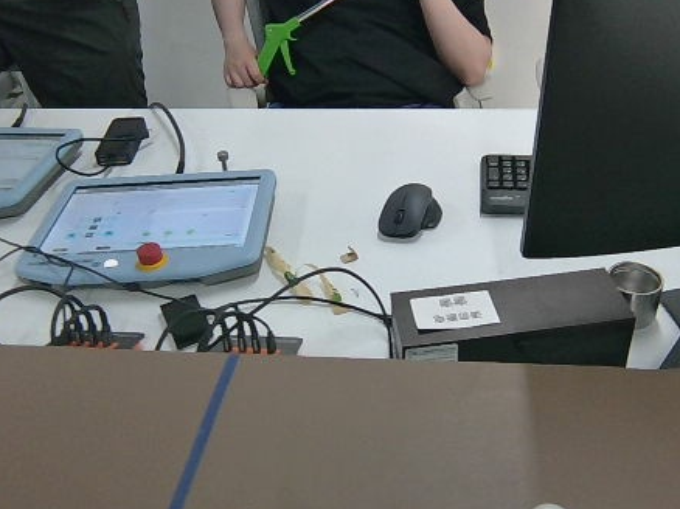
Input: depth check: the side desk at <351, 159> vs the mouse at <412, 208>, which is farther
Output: the side desk
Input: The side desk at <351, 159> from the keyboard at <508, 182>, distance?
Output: approx. 0.246 meters
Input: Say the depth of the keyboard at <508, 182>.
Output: approx. 0.962 meters
